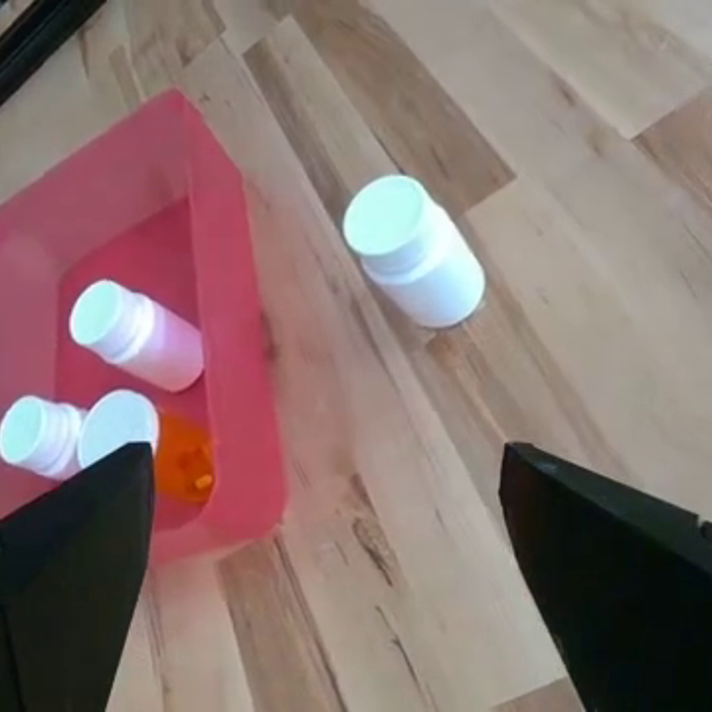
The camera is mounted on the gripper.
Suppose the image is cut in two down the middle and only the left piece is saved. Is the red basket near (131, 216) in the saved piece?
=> yes
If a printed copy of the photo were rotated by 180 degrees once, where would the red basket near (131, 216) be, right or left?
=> right
